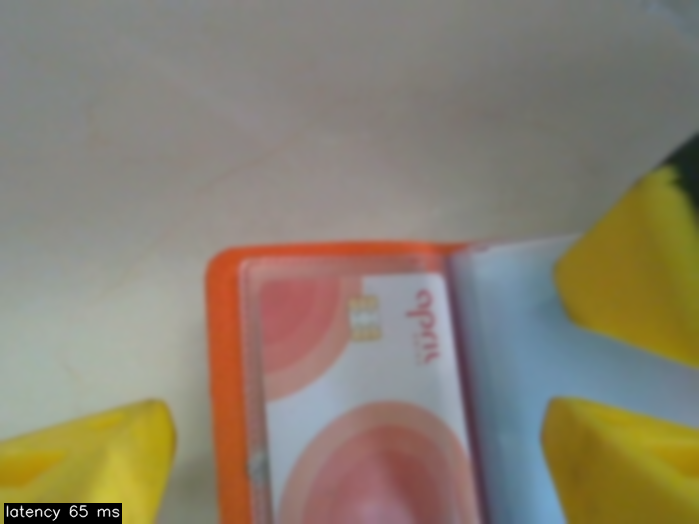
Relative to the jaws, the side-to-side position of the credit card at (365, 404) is 0.2 centimeters to the right.
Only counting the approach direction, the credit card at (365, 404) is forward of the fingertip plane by 1.0 centimeters.
